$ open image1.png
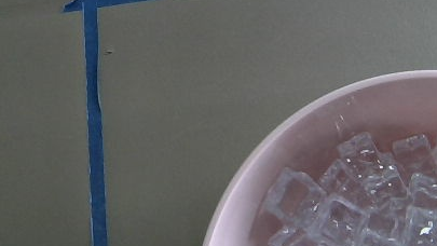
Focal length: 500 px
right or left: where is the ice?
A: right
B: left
A: right
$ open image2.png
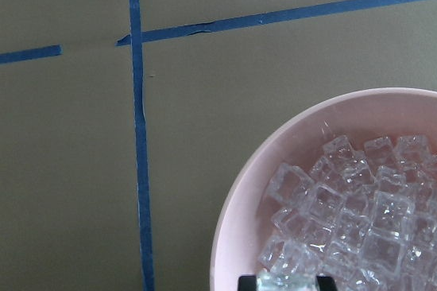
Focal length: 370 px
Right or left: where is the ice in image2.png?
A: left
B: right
B: right
